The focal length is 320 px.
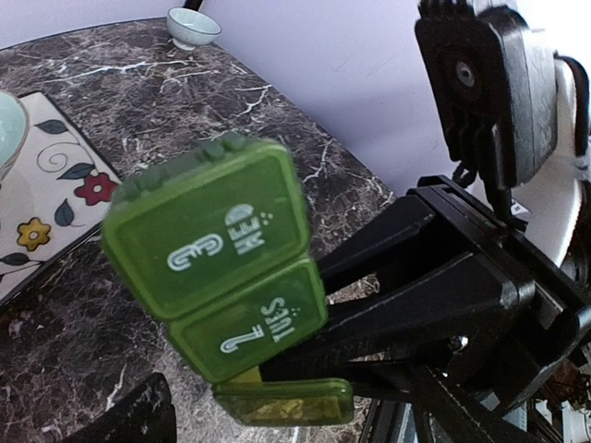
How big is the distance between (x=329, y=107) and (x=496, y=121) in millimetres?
661

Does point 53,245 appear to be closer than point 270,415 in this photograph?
No

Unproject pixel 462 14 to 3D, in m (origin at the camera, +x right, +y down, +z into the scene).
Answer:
(0.043, -0.052, 0.058)

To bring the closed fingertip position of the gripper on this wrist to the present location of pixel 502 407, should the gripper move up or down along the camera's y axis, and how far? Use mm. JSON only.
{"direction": "down", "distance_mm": 18}

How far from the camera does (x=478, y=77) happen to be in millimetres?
63

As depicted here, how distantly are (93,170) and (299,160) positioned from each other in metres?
0.328

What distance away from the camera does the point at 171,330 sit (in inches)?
2.52

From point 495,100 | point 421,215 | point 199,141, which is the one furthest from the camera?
point 199,141

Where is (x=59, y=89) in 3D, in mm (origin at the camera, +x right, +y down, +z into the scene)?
(-302, -178, 319)

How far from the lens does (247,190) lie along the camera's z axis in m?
0.059

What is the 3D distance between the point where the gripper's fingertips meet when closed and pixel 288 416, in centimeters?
1.1

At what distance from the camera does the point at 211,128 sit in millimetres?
440

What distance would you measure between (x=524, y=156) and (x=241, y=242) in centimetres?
7.2

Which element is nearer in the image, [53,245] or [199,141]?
[53,245]

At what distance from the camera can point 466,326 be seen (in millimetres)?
80

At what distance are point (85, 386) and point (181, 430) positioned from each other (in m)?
0.085

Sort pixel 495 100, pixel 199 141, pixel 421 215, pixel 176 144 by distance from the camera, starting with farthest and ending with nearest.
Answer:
pixel 199 141 → pixel 176 144 → pixel 421 215 → pixel 495 100

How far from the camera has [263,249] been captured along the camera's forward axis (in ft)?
0.215

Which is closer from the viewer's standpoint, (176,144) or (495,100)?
(495,100)

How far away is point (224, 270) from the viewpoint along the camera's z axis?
0.064m

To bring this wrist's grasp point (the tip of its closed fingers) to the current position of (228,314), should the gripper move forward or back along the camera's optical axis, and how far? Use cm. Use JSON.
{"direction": "back", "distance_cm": 2.4}

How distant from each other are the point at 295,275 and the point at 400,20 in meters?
0.647

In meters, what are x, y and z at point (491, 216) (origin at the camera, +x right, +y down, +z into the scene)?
(0.078, -0.003, 0.104)

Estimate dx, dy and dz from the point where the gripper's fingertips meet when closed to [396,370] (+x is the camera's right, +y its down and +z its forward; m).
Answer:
(0.038, 0.001, 0.012)

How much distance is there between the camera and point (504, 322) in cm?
8.0

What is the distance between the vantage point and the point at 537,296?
0.080m

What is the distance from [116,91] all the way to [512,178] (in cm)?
46.1
